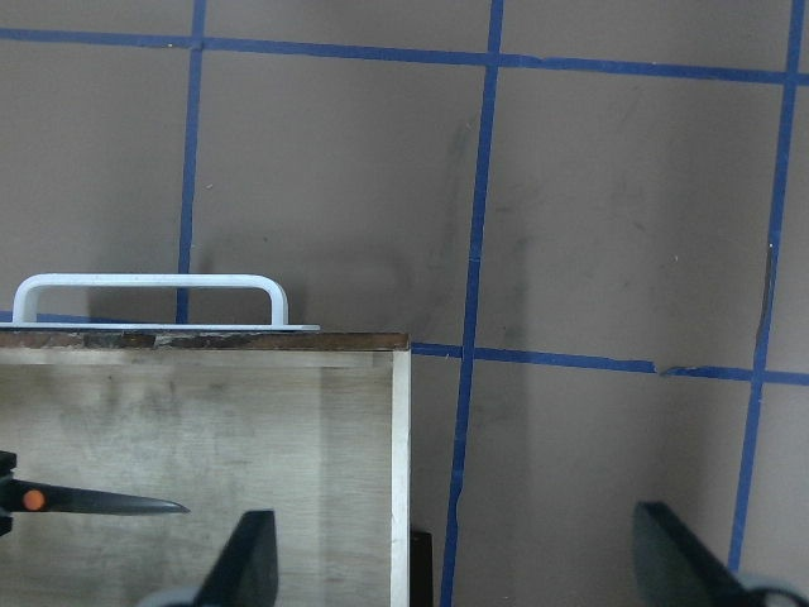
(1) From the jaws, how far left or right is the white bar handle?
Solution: Left: 0.250 metres.
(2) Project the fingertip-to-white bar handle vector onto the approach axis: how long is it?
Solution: 0.210 metres.
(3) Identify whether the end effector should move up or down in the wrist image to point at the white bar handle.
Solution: Up.
